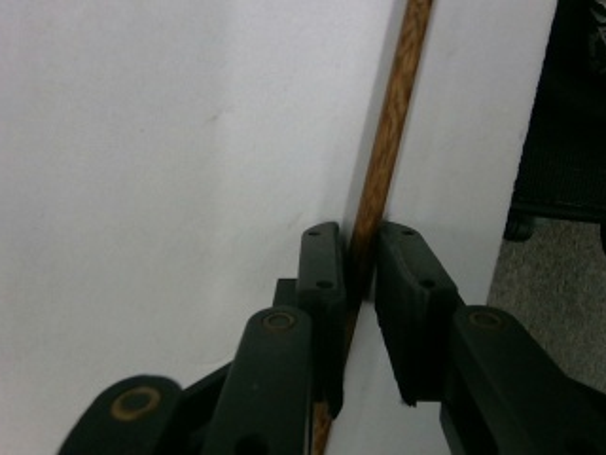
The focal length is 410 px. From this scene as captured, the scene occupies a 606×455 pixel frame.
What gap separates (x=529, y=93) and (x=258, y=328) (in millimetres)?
83

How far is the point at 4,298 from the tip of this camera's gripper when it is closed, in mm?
98

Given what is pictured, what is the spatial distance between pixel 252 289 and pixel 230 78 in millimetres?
53

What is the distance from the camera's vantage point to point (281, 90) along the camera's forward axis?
9.8 centimetres

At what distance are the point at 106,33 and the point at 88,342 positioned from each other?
81mm

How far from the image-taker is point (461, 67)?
0.310 ft

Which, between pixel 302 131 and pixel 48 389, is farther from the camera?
pixel 48 389

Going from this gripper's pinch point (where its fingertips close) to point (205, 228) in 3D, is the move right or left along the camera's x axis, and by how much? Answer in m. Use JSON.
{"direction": "left", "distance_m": 0.040}

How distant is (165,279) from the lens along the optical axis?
111mm

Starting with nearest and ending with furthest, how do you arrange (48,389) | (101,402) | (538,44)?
(101,402), (538,44), (48,389)

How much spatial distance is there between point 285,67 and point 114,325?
0.082 m

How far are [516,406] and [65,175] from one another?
0.110 meters

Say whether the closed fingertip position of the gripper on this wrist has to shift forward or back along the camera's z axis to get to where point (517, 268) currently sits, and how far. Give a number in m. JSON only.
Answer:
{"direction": "forward", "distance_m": 0.586}

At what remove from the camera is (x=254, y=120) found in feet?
0.329

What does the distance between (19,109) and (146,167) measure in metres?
0.034

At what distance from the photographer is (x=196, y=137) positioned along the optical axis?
0.336 ft

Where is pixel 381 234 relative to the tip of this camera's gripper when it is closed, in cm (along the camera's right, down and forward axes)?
(0.3, -0.6, -1.6)

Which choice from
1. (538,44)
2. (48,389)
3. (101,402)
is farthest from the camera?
(48,389)

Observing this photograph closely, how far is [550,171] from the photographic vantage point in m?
0.221

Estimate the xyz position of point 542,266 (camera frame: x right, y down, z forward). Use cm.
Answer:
(41.8, 6.8, 69.5)

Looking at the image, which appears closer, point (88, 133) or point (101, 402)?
point (101, 402)

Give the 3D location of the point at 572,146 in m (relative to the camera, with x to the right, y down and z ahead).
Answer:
(0.146, -0.044, 0.214)

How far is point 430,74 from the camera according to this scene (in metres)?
0.095

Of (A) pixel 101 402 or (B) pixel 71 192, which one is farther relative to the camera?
(B) pixel 71 192

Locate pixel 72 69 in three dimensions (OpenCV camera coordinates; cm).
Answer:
(-5.5, -3.8, 10.1)

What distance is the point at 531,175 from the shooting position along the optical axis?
8.81 inches

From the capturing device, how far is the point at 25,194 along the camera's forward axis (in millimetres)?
109
